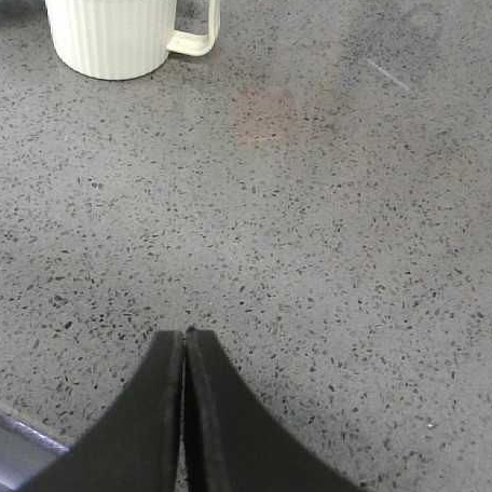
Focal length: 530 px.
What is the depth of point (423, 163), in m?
0.31
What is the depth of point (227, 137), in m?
0.31
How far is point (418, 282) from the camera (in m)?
0.26
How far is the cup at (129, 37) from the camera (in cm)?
31.7
